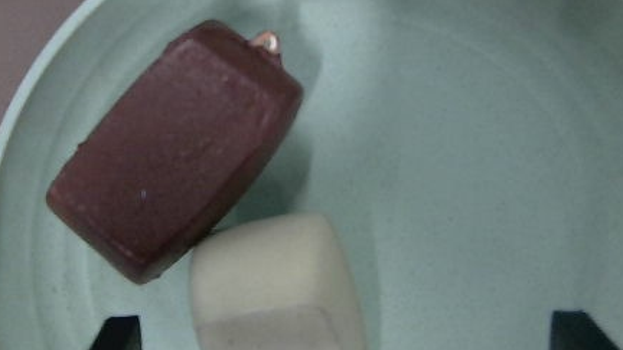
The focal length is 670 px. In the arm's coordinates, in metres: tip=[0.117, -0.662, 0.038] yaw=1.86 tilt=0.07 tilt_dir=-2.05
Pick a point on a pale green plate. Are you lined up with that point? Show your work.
Pale green plate: at (501, 72)
Going straight down, the gripper lands at: (341, 329)
Error right in the image ≈ 0.046 m
Error up in the image ≈ 0.060 m
Image right, in the arm's axes = (cos(yaw), sin(yaw)) = (cos(1.86), sin(1.86)) = (-0.285, 0.958)
Image up, in the arm's axes = (-sin(yaw), cos(yaw)) = (-0.958, -0.285)
Move = error right * image right + error up * image up = 0.046 * (-0.285, 0.958) + 0.060 * (-0.958, -0.285) = (-0.071, 0.027) m
Target = tip + move = (0.117, -0.662) + (-0.071, 0.027) = (0.046, -0.635) m
Length of the move = sqrt((-0.071)^2 + 0.027^2) = 0.076 m
Lined up (within 0.02 m)? 0.076 >= 0.02, so no
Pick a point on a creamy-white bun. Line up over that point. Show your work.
Creamy-white bun: at (279, 317)
Going straight down, the gripper lands at: (341, 329)
Error right in the image ≈ -0.014 m
Error up in the image ≈ 0.009 m
Image right, in the arm's axes = (cos(yaw), sin(yaw)) = (cos(1.86), sin(1.86)) = (-0.285, 0.958)
Image up, in the arm's axes = (-sin(yaw), cos(yaw)) = (-0.958, -0.285)
Move = error right * image right + error up * image up = -0.014 * (-0.285, 0.958) + 0.009 * (-0.958, -0.285) = (-0.005, -0.016) m
Target = tip + move = (0.117, -0.662) + (-0.005, -0.016) = (0.112, -0.678) m
Length of the move = sqrt((-0.005)^2 + (-0.016)^2) = 0.017 m
Lined up to begin with (within 0.02 m)? 0.017 < 0.02, so yes
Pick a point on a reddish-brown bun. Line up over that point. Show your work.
Reddish-brown bun: at (178, 153)
Going straight down, the gripper lands at: (341, 329)
Error right in the image ≈ -0.036 m
Error up in the image ≈ 0.044 m
Image right, in the arm's axes = (cos(yaw), sin(yaw)) = (cos(1.86), sin(1.86)) = (-0.285, 0.958)
Image up, in the arm's axes = (-sin(yaw), cos(yaw)) = (-0.958, -0.285)
Move = error right * image right + error up * image up = -0.036 * (-0.285, 0.958) + 0.044 * (-0.958, -0.285) = (-0.032, -0.047) m
Target = tip + move = (0.117, -0.662) + (-0.032, -0.047) = (0.085, -0.709) m
Length of the move = sqrt((-0.032)^2 + (-0.047)^2) = 0.057 m
Lined up to begin with (within 0.02 m)? 0.057 >= 0.02, so no
